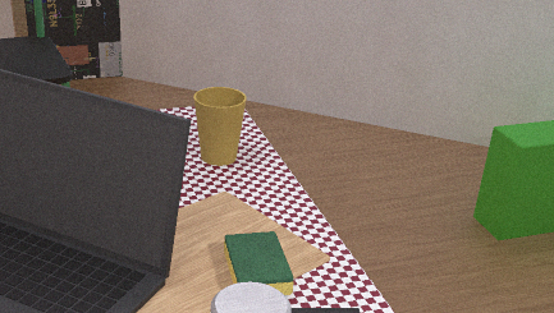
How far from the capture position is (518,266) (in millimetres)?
2481

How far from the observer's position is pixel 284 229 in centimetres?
100.5

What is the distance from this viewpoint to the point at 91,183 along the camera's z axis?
2.946 ft

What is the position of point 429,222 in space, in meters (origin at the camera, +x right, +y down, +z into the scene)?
(0.532, 0.233, 2.685)

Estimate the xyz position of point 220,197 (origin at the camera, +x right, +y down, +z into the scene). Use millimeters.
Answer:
(-79, 57, 1068)

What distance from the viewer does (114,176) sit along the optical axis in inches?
34.77

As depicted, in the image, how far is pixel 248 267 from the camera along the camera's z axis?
881 millimetres

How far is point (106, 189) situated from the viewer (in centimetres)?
89.0

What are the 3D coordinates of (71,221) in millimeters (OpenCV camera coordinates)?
(-250, 79, 919)

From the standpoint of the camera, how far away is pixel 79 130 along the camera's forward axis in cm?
89.3

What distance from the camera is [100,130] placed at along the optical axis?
34.70 inches

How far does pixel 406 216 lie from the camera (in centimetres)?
271.4
